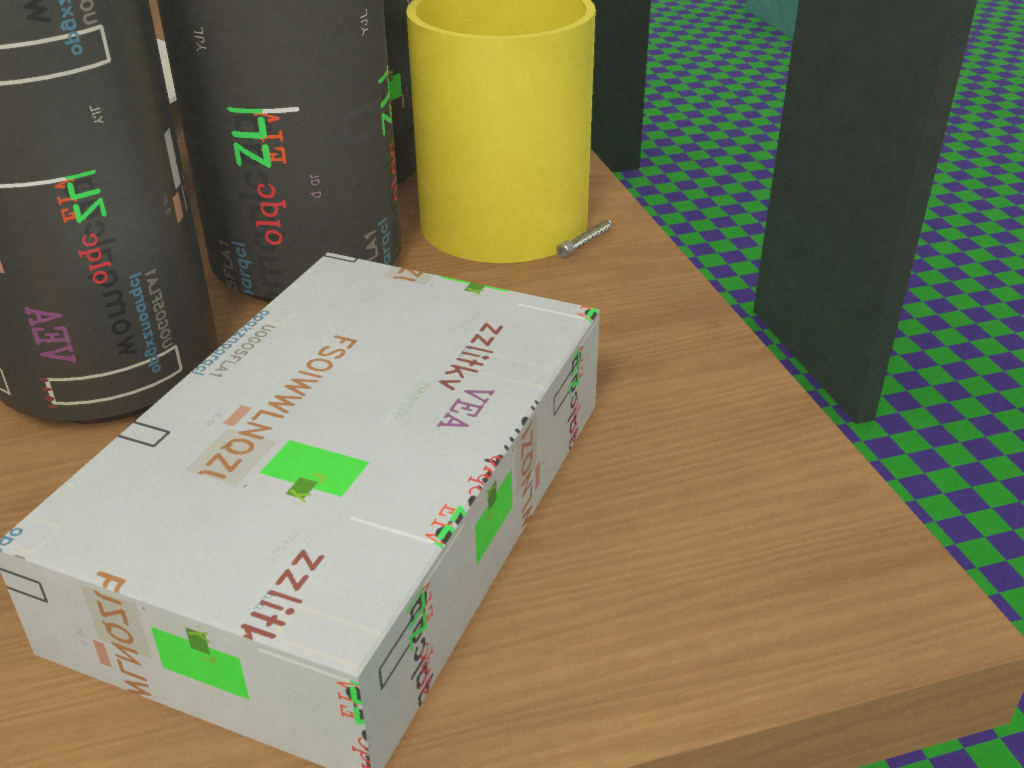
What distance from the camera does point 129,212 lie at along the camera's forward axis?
28.5 cm

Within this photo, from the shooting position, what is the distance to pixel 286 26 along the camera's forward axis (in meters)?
0.312

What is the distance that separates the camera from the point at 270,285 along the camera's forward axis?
0.362 m

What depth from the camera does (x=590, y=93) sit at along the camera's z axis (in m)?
0.383

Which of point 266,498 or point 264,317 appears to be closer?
point 266,498

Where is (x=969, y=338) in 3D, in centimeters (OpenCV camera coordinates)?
(87.6, -8.7, 203.2)

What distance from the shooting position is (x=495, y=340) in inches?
11.36

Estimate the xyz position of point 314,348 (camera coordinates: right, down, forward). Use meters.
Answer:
(-0.053, -0.010, 0.286)

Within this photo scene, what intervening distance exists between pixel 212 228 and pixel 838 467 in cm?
21.8

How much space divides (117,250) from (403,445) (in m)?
0.102

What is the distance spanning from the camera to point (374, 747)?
0.214 m

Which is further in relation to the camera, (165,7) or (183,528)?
(165,7)

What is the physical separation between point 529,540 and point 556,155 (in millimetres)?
158

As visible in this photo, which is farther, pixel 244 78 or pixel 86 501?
pixel 244 78

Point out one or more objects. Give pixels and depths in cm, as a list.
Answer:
- box [313, 507]: 23.5 cm

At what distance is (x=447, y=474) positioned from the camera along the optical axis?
0.800 ft

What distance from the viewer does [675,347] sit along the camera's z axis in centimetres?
35.0

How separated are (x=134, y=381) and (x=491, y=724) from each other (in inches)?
5.95
